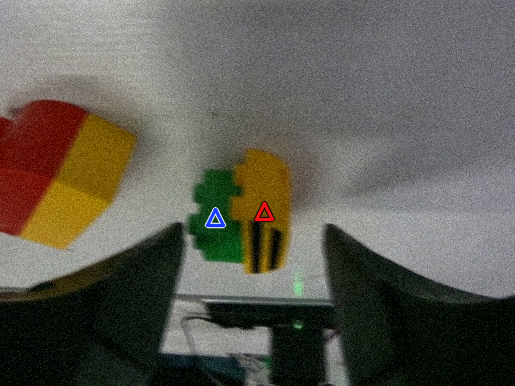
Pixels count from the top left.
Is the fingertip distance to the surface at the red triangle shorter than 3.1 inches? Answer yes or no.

yes

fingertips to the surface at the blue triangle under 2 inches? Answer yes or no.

yes

